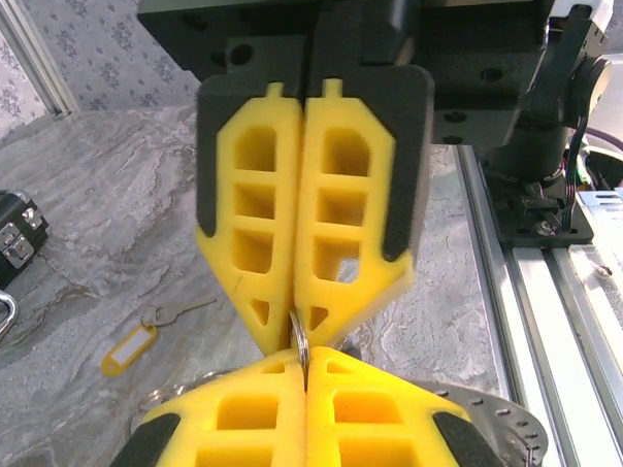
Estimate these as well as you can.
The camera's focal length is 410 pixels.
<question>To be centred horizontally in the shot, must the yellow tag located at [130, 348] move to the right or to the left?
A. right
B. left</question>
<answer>A</answer>
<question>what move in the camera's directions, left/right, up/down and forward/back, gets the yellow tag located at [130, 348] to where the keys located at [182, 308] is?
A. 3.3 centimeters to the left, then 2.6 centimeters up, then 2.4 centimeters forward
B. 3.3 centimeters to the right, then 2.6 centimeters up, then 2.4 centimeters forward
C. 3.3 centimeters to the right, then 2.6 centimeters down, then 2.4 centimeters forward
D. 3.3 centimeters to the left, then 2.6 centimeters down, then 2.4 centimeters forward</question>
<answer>B</answer>
